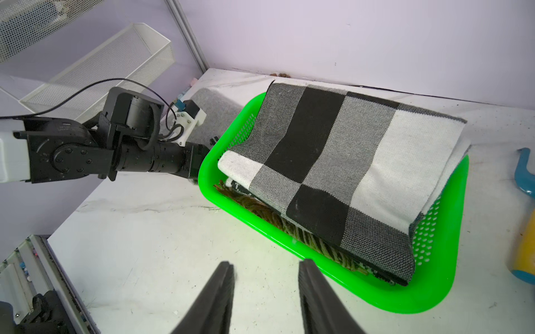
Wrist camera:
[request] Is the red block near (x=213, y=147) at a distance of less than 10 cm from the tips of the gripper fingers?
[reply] The camera can't see the red block from here.
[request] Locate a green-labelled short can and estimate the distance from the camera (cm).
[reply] I can't answer that: there isn't a green-labelled short can in the photo.
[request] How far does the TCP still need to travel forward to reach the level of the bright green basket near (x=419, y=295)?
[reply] 5.7 cm from the fingertips.
